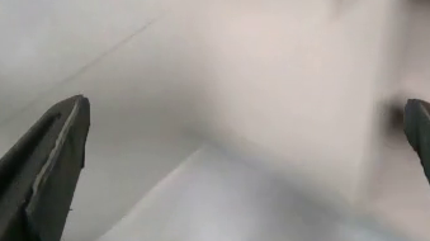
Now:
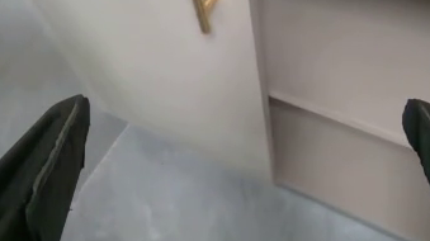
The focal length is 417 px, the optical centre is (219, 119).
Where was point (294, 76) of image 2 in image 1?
[416, 80]
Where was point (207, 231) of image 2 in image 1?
out of view
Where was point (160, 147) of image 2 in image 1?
[236, 167]
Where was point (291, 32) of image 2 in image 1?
[414, 41]
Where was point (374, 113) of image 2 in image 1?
out of view
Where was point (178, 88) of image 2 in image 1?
[284, 83]
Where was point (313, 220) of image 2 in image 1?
out of view
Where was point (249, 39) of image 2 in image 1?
[387, 14]
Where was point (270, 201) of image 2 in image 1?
out of view
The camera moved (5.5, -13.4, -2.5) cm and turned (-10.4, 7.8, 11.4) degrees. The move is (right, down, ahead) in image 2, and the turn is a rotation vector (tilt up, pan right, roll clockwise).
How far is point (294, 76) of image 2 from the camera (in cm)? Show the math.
Same point in image 1: (416, 80)
Lens distortion: small
Without the rotation = (416, 80) rotated by (10.4, -7.8, -11.4) degrees = (338, -27)
Disparity in y = -27 − 76 = -103 px
Pixels from centre = -27 − 119 = -146 px
Depth = (focal length × move down − pixels from centre × move ahead) / disparity = (417 × (-13.4) − (-146) × (-2.5)) / (-103) = (-5587.8 − 365) / (-103) = -5952.8 / (-103) = 57.8 cm
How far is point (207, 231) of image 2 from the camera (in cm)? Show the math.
Same point in image 1: out of view, so can't triangulate
Estimated depth ≈ 91.3 cm
